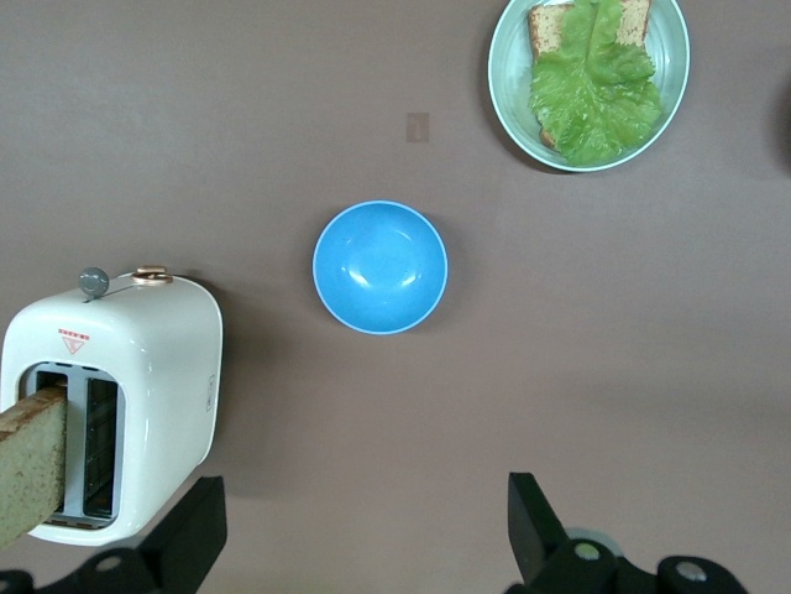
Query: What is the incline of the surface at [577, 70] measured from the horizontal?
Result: 5 degrees
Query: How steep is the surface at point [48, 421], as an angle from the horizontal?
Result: 86 degrees
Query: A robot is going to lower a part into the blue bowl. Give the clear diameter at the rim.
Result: 124 mm
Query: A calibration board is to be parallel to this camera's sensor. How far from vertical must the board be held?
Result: 79 degrees
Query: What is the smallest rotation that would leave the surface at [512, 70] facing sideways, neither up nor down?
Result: 86 degrees
